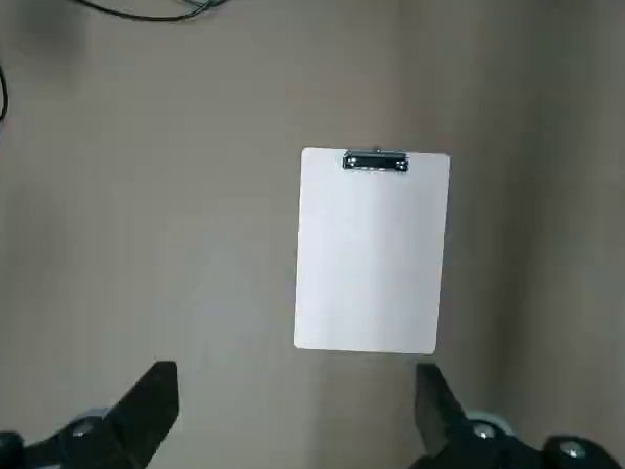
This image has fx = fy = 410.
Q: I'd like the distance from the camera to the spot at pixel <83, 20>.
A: about 610 millimeters
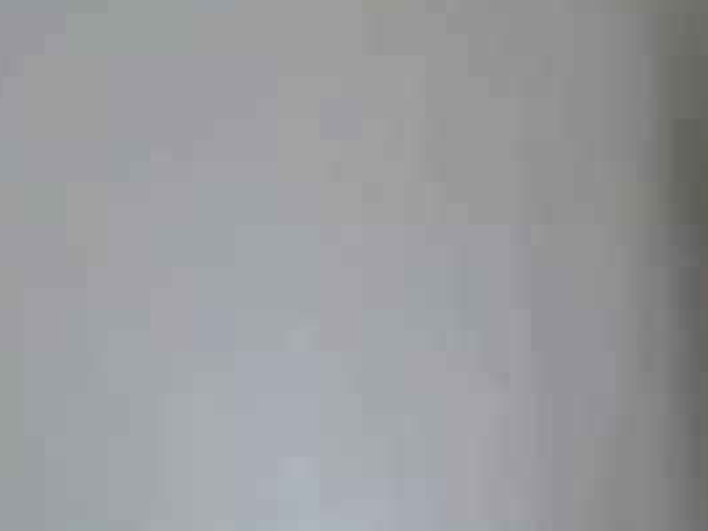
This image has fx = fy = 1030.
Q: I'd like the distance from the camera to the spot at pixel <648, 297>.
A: about 585 millimeters
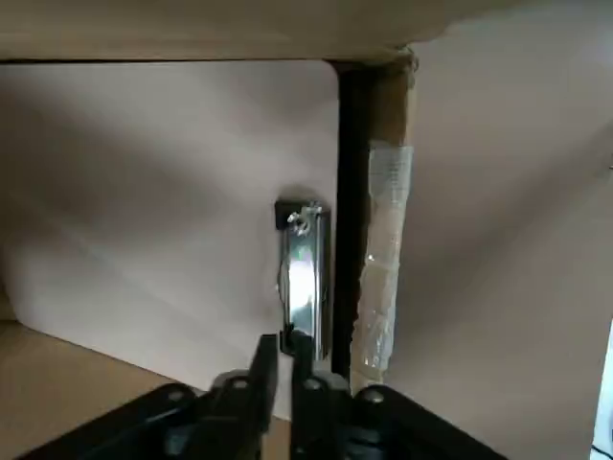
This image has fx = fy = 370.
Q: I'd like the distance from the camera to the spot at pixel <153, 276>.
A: about 148 millimeters
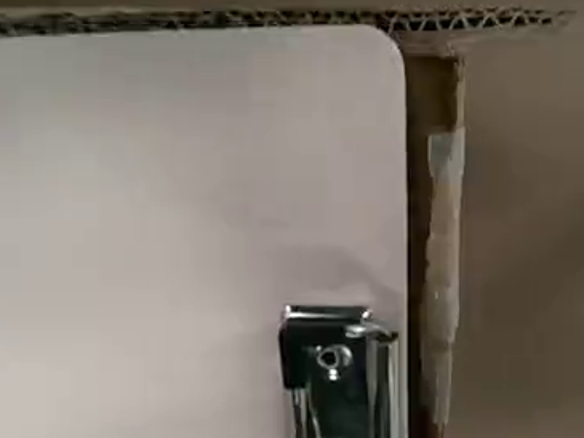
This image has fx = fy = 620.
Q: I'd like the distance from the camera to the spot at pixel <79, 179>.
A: about 190 millimeters
